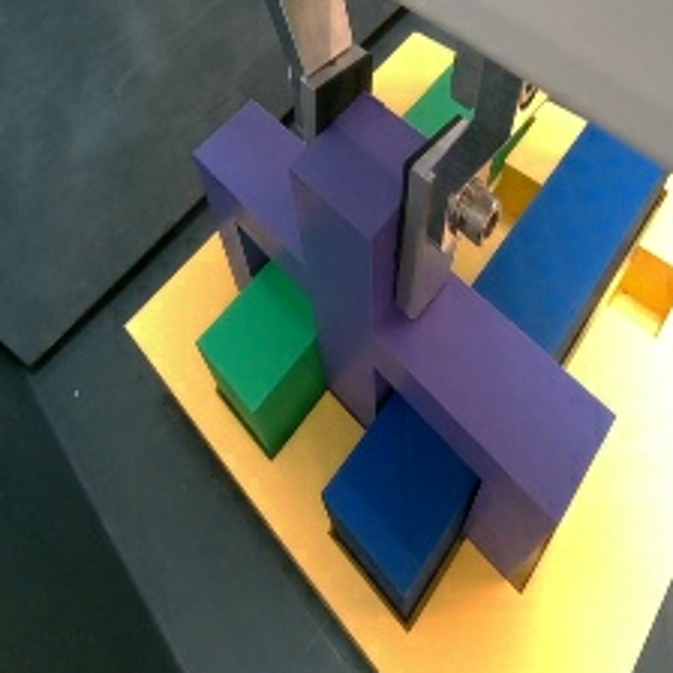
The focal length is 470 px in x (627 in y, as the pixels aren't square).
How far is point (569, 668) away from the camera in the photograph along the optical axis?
15.1 centimetres

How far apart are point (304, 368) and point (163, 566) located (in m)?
0.121

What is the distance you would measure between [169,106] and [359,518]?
0.880ft

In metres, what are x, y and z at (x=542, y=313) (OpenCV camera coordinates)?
(0.078, -0.006, 0.177)

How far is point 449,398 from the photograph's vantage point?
0.132 meters

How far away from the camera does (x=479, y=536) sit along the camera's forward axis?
0.163 metres

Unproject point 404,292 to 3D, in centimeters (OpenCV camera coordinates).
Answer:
(1.9, -0.9, 13.3)

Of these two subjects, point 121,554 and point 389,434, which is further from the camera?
point 121,554

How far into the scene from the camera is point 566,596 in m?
0.160

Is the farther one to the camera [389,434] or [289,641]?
[289,641]

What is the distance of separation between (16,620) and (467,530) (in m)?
0.163

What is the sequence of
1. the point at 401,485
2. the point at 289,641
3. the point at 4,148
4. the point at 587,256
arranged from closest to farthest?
the point at 401,485 → the point at 587,256 → the point at 289,641 → the point at 4,148

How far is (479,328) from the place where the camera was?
14.0cm

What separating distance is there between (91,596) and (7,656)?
0.053 metres

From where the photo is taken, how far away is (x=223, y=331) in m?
0.185

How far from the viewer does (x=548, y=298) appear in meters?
0.179

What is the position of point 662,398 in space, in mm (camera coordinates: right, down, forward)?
(130, 19, 184)

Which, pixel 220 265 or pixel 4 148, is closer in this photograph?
pixel 220 265

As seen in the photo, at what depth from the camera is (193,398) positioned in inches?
8.45

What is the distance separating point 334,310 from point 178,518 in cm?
14.7

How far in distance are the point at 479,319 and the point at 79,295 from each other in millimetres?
267

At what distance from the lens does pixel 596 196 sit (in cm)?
19.6

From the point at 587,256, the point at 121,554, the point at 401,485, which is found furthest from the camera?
the point at 121,554
